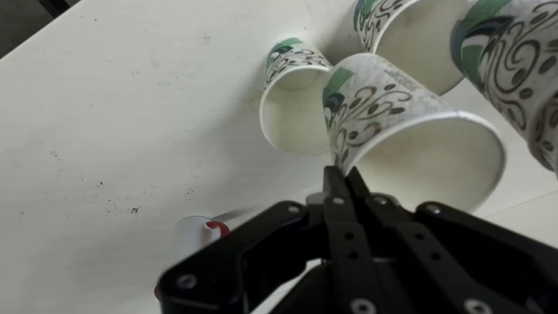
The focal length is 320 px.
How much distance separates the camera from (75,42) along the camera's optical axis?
12.72 inches

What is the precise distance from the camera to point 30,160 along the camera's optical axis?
0.409 metres

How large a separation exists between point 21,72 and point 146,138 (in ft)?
0.457

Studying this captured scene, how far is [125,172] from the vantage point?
43.1 cm

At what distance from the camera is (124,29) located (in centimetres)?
31.8

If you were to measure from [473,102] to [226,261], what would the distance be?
422 millimetres

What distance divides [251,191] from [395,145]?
28.8 centimetres

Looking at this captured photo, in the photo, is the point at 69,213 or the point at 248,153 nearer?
the point at 248,153

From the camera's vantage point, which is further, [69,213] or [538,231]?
[538,231]

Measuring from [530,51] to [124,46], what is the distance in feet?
1.105

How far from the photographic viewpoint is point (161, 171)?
0.433m

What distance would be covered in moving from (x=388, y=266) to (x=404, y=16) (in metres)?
0.311

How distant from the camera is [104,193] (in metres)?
0.451

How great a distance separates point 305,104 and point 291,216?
26.2cm

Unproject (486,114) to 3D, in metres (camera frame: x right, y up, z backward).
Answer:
(0.272, 0.058, -0.425)

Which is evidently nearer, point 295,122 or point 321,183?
point 295,122

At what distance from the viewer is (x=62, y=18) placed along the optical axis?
1.016ft

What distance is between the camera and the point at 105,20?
1.025ft

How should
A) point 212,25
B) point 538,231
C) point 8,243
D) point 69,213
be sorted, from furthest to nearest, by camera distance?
point 538,231 > point 8,243 > point 69,213 > point 212,25

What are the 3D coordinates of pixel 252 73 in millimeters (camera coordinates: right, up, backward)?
(-32, 95, -355)

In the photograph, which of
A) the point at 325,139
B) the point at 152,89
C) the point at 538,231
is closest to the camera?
the point at 325,139

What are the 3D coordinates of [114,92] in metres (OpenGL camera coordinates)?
(-0.187, 0.075, -0.358)

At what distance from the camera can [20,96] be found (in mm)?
355
